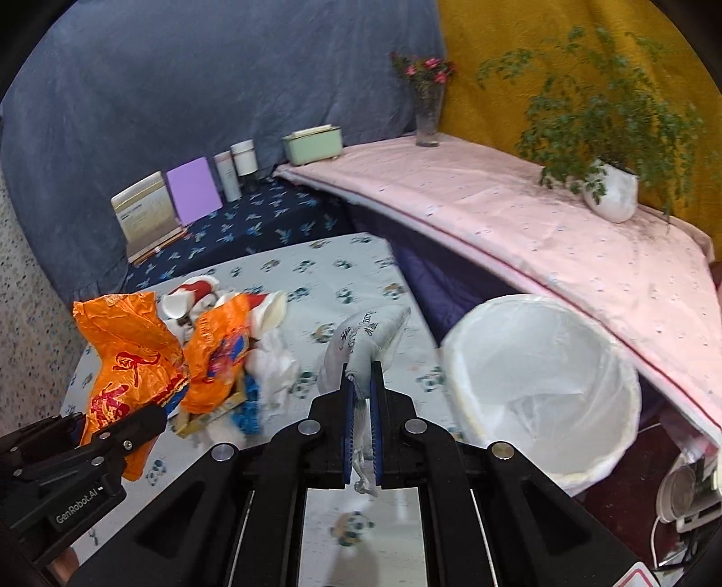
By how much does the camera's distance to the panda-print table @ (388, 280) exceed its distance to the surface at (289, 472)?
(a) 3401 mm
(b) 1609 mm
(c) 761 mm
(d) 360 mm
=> d
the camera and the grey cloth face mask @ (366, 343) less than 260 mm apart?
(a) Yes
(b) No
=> a
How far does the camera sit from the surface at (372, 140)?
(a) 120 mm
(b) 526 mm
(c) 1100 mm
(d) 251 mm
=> c
